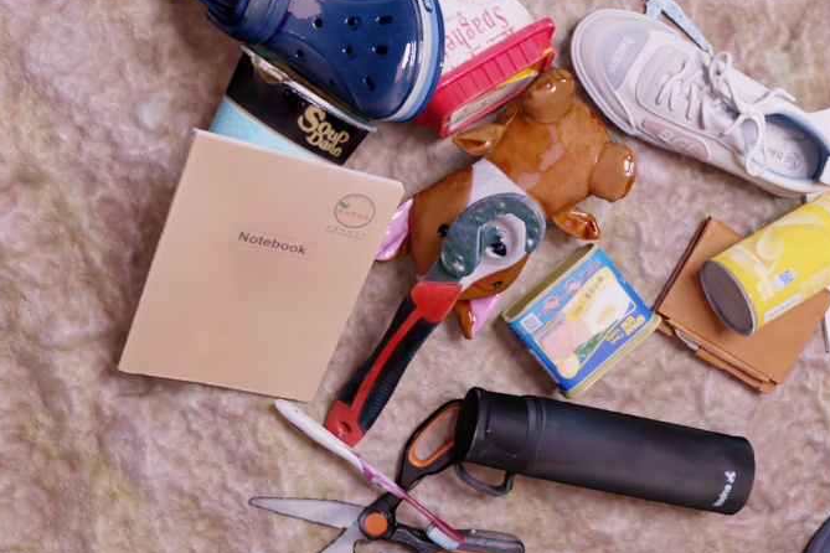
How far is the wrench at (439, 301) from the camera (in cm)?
84.1
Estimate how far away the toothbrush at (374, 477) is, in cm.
89.9
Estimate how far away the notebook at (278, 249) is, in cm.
81.7
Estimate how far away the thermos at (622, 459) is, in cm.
93.0
